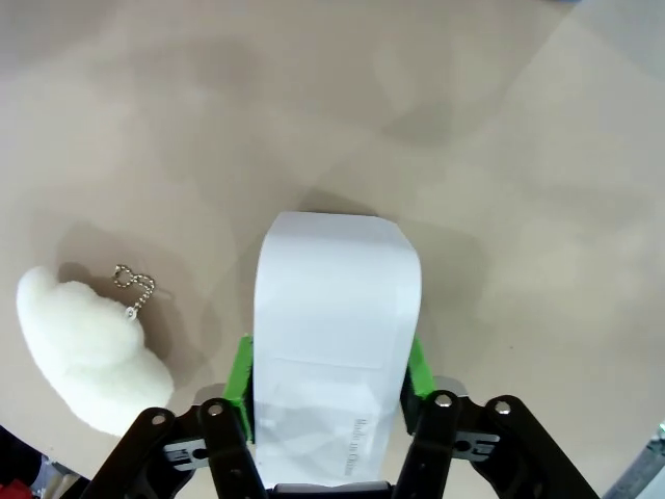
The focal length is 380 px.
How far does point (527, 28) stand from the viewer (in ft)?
0.442

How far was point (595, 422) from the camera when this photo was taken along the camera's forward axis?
213 mm

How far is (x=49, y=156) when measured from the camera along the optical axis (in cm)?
15.7

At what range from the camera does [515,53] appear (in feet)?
0.457

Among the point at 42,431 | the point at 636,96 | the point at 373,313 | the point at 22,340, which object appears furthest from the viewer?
the point at 42,431

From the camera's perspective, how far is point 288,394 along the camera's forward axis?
0.117 metres

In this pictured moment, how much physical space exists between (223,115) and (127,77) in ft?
0.180

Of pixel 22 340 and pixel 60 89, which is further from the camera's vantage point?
pixel 22 340

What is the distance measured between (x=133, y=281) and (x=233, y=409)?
11.2cm

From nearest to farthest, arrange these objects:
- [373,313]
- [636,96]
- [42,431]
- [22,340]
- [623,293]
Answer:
1. [373,313]
2. [636,96]
3. [623,293]
4. [22,340]
5. [42,431]

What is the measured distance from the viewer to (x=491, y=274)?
0.574 feet

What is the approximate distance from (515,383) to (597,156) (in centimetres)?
13.6

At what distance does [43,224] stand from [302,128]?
0.158 meters

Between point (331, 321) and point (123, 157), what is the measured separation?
0.428 feet

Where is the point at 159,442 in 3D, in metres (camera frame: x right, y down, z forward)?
(-0.048, 0.051, 0.087)

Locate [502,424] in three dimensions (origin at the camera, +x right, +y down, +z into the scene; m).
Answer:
(0.049, 0.049, 0.094)

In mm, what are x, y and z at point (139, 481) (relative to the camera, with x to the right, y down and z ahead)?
(-50, 58, 76)

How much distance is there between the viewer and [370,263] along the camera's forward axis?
110 mm

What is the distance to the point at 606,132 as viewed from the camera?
14.8 cm

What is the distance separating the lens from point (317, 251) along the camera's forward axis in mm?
111

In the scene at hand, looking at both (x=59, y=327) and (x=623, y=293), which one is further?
(x=623, y=293)

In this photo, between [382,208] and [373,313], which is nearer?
[373,313]

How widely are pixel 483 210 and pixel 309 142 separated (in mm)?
85
